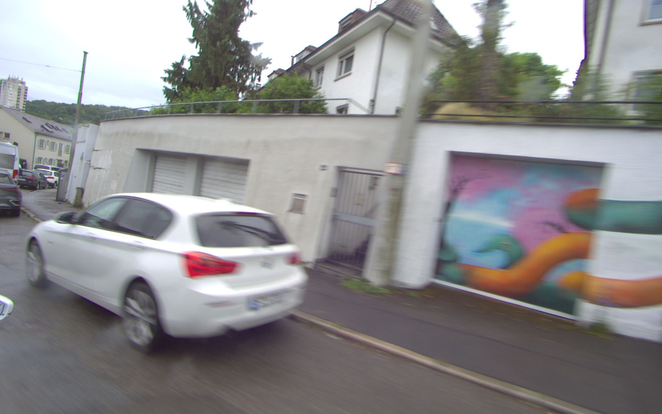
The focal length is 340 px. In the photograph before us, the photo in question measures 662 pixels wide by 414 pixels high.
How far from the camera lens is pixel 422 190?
634 centimetres

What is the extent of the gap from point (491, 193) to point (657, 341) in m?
2.92

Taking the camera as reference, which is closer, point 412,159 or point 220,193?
point 412,159

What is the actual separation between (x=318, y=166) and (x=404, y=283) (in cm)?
311

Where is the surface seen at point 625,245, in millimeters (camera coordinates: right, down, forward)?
(4151, 393, 4812)

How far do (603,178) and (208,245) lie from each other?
5837 mm

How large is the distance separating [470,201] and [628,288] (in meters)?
2.51

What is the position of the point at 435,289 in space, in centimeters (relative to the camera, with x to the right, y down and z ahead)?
(187, 127, 617)

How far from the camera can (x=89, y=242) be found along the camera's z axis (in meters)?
3.79

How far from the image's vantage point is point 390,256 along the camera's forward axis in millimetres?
6002

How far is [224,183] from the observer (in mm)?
10397

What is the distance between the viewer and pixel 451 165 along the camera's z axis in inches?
249

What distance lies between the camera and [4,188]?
10.5 metres

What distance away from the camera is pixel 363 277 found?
260 inches

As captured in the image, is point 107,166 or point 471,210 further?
point 107,166

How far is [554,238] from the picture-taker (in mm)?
5568

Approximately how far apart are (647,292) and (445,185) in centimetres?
314

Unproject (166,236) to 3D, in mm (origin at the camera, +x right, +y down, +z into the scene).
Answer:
(-1605, 188, 3293)

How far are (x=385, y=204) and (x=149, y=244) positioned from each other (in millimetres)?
4403

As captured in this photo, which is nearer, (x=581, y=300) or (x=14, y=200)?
(x=581, y=300)

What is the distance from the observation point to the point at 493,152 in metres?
5.80

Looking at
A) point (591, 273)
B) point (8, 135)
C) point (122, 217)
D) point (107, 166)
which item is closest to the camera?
point (122, 217)

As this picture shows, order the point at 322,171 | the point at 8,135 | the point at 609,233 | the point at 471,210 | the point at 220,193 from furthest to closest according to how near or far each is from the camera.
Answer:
1. the point at 8,135
2. the point at 220,193
3. the point at 322,171
4. the point at 471,210
5. the point at 609,233
